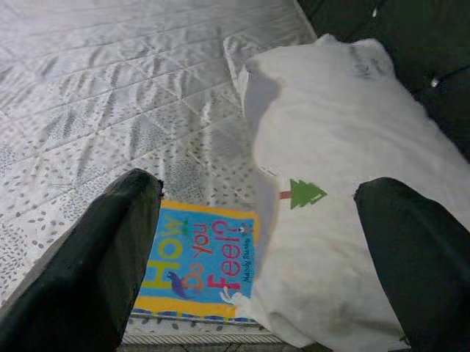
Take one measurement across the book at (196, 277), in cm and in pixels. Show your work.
Real size ≈ 16.9 cm
Opposite edges: (193, 319), (202, 206)
Size in pixels = √((202 − 193)² + (319 − 206)²) = 113 px
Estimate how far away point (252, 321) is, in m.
0.378
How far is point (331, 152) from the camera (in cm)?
39.0
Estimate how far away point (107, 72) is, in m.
0.680
